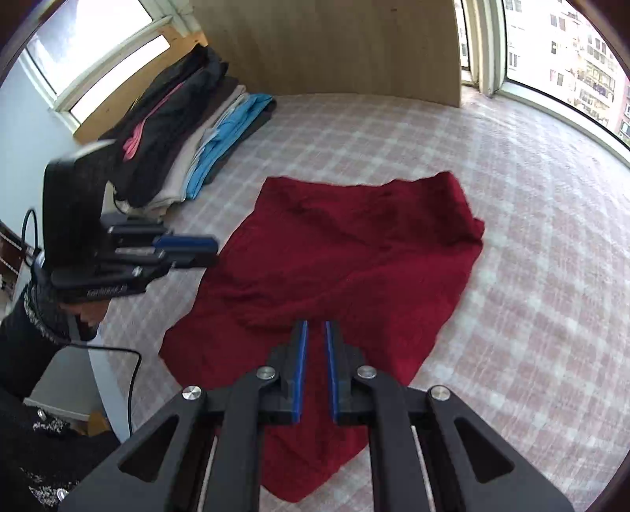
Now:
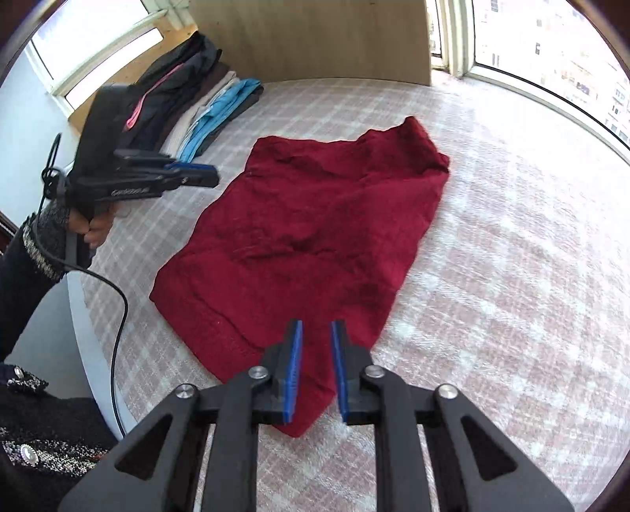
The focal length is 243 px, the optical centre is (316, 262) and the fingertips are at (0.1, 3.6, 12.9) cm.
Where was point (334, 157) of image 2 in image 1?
[351, 213]
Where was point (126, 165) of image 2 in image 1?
[107, 244]
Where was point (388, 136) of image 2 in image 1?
[415, 190]
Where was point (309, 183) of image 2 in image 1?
[322, 244]
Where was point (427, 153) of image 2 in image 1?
[459, 222]
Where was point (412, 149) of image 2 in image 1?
[442, 213]
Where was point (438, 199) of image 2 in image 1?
[466, 280]
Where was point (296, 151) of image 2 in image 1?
[308, 200]
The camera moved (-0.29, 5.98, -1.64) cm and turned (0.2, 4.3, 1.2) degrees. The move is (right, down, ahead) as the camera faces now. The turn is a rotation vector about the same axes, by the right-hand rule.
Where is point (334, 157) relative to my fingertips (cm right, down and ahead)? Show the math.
Match in image 1: (351, 213)
Lens distortion: too large to triangulate
Estimated depth ~ 22.1 cm
Right of the camera ~ 1.7 cm
Down from the camera ~ -10.2 cm
Offset = (right, down, depth) - fingertips = (1.7, -10.2, 22.1) - (0.1, 3.6, 12.9) = (1.6, -13.8, 9.2) cm
Between the fingers? no
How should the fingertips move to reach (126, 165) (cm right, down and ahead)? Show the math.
Match in image 1: (107, 244)
Lens distortion: too large to triangulate
Estimated depth ~ 12.8 cm
Right of the camera ~ -14.3 cm
Down from the camera ~ -7.3 cm
Offset = (right, down, depth) - fingertips = (-14.3, -7.3, 12.8) - (0.1, 3.6, 12.9) = (-14.4, -10.9, -0.1) cm
Between the fingers? no
